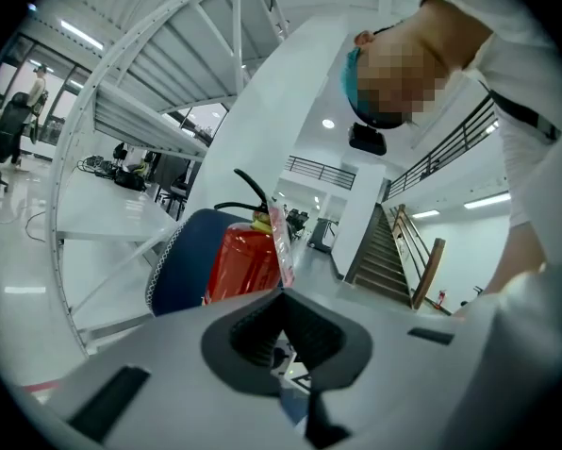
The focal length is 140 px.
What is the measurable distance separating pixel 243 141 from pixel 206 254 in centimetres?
37.2

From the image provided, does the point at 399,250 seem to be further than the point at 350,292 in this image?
Yes

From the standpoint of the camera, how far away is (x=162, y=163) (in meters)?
1.05

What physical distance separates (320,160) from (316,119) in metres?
1.65

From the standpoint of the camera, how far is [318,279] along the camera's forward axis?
1923mm

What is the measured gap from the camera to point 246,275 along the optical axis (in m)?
0.21

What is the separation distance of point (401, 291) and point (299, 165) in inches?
213.15

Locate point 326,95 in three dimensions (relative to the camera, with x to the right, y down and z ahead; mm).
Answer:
(1484, -4187, 3507)

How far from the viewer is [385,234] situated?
3208mm

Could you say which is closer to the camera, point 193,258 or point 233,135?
point 193,258

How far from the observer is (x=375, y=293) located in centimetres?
188.2

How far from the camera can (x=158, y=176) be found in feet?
3.55

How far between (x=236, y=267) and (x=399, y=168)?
6.39 meters

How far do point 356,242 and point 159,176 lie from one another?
267.1cm

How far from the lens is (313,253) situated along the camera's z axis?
342.8 cm

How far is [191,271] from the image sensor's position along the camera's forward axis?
0.29 m

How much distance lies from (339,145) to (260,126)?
5968 millimetres

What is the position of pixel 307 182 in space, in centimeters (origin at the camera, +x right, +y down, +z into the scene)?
(109.2, -172.6, 558.0)

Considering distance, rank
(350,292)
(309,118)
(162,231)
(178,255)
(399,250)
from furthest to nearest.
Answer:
(309,118) > (399,250) > (350,292) > (162,231) > (178,255)

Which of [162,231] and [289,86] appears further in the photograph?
[162,231]

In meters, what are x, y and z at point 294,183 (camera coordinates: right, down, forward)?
(0.572, -1.743, 5.801)

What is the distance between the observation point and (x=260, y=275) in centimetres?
21.3

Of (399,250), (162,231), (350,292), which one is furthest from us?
(399,250)
